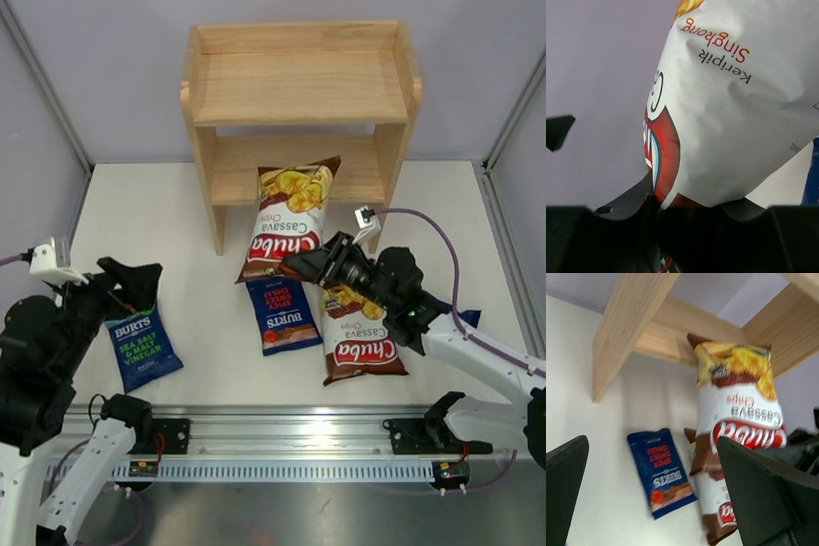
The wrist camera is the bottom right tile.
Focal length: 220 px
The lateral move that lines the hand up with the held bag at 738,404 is 13 centimetres right.
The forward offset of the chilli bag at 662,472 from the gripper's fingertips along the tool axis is 15 centimetres.
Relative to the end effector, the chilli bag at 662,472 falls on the right.
